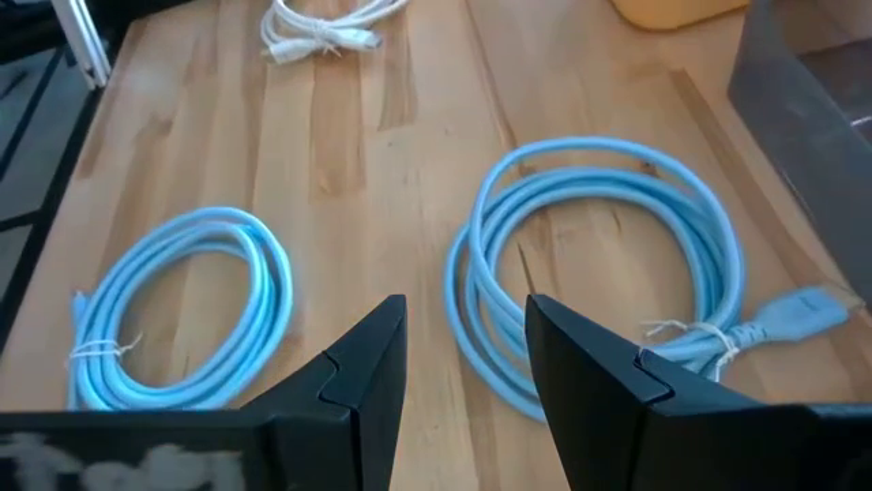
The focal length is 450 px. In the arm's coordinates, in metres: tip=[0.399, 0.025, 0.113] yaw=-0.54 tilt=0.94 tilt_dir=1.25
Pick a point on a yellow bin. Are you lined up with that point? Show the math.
Yellow bin: pixel (671, 19)
Going straight down, the gripper lands at: (529, 412)
Error right in the picture ≈ 0.120 m
Error up in the picture ≈ 0.240 m
Picture right, in the arm's axes = (cos(yaw), sin(yaw)) = (cos(-0.54), sin(-0.54)) = (0.858, -0.514)
Picture up, in the arm's axes = (-sin(yaw), cos(yaw)) = (0.514, 0.858)
Move = error right * picture right + error up * picture up = 0.120 * (0.858, -0.514) + 0.240 * (0.514, 0.858) = (0.226, 0.144) m
Goal = tip + move = (0.399, 0.025) + (0.226, 0.144) = (0.625, 0.169) m
Length of the move = sqrt(0.226^2 + 0.144^2) = 0.268 m
Lined up (within 0.02 m)? 0.268 >= 0.02, so no
